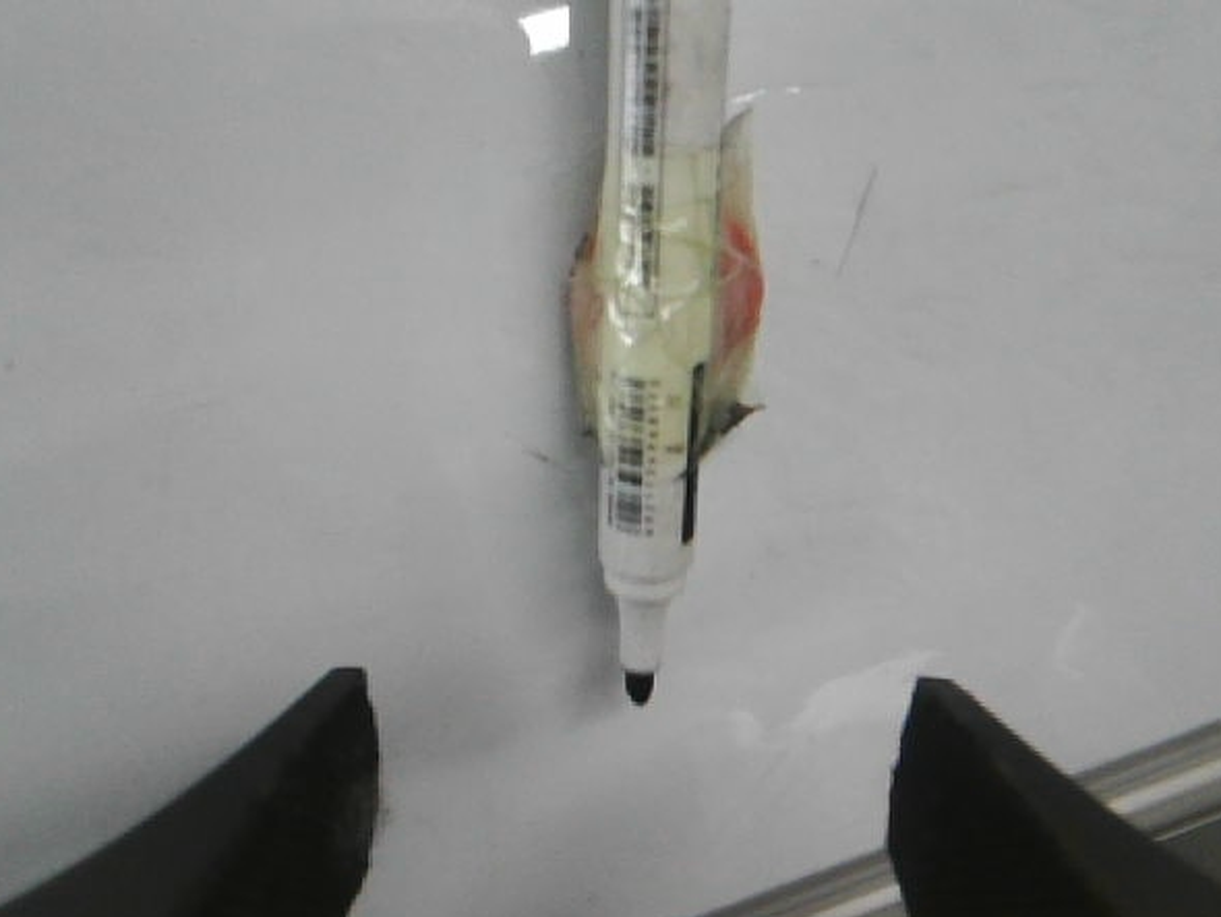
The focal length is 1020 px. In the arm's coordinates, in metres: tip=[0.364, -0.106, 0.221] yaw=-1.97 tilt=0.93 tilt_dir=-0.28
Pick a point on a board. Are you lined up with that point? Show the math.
Board: pixel (286, 311)
Spot straight below the gripper: (698, 900)
Offset right in the picture: about -0.052 m
Offset up in the picture: about 0.063 m
Picture right, in the arm's axes = (cos(yaw), sin(yaw)) = (cos(-1.97), sin(-1.97)) = (-0.389, -0.921)
Picture up, in the arm's axes = (-sin(yaw), cos(yaw)) = (0.921, -0.389)
Move = offset right * picture right + offset up * picture up = -0.052 * (-0.389, -0.921) + 0.063 * (0.921, -0.389) = (0.078, 0.023) m
New position = tip + move = (0.364, -0.106) + (0.078, 0.023) = (0.442, -0.083) m
Distance to move = sqrt(0.078^2 + 0.023^2) = 0.081 m
Lined up (within 0.02 m)? 0.081 >= 0.02, so no
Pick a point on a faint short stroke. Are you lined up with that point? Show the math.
Faint short stroke: pixel (857, 216)
Spot straight below the gripper: (698, 900)
Offset right in the picture: about 0.034 m
Offset up in the picture: about 0.085 m
Picture right, in the arm's axes = (cos(yaw), sin(yaw)) = (cos(-1.97), sin(-1.97)) = (-0.389, -0.921)
Picture up, in the arm's axes = (-sin(yaw), cos(yaw)) = (0.921, -0.389)
Move = offset right * picture right + offset up * picture up = 0.034 * (-0.389, -0.921) + 0.085 * (0.921, -0.389) = (0.065, -0.064) m
New position = tip + move = (0.364, -0.106) + (0.065, -0.064) = (0.429, -0.170) m
Distance to move = sqrt(0.065^2 + (-0.064)^2) = 0.091 m
Lined up (within 0.02 m)? 0.091 >= 0.02, so no
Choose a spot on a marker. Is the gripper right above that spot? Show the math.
Marker: pixel (657, 371)
Spot straight below the gripper: (698, 900)
Offset right in the picture: about 0.002 m
Offset up in the picture: about 0.049 m
Picture right, in the arm's axes = (cos(yaw), sin(yaw)) = (cos(-1.97), sin(-1.97)) = (-0.389, -0.921)
Picture up, in the arm's axes = (-sin(yaw), cos(yaw)) = (0.921, -0.389)
Move = offset right * picture right + offset up * picture up = 0.002 * (-0.389, -0.921) + 0.049 * (0.921, -0.389) = (0.044, -0.021) m
New position = tip + move = (0.364, -0.106) + (0.044, -0.021) = (0.408, -0.127) m
Distance to move = sqrt(0.044^2 + (-0.021)^2) = 0.049 m
Lined up (within 0.02 m)? 0.049 >= 0.02, so no
